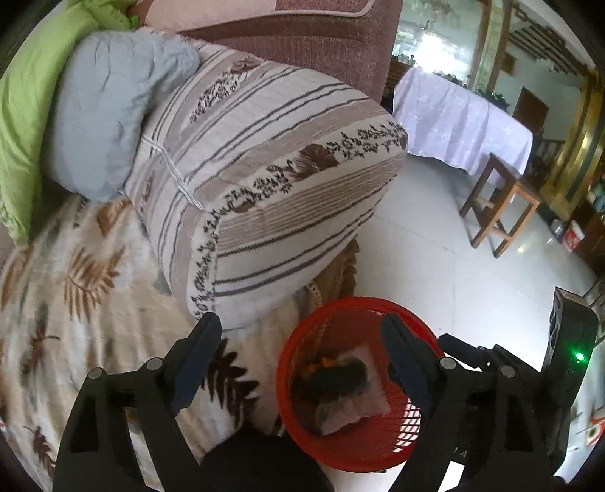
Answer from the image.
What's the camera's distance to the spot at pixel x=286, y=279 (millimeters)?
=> About 203 millimeters
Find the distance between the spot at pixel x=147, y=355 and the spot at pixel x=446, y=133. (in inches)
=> About 66 inches
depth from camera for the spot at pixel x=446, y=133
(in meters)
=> About 1.12 meters
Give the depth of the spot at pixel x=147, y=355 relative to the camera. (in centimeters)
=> About 20 centimeters
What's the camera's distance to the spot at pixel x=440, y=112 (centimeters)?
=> About 104 centimeters
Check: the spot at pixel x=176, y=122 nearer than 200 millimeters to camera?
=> No
